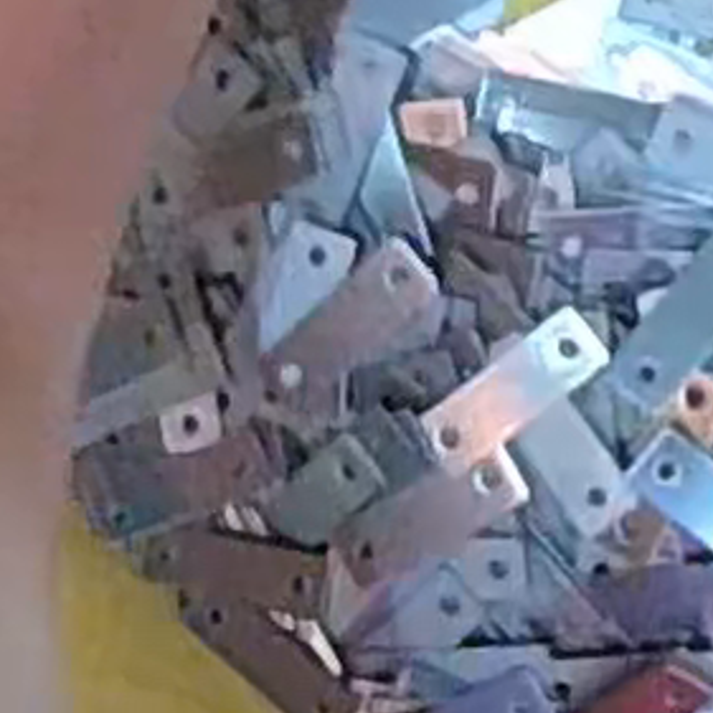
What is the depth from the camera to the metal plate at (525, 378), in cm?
30.6
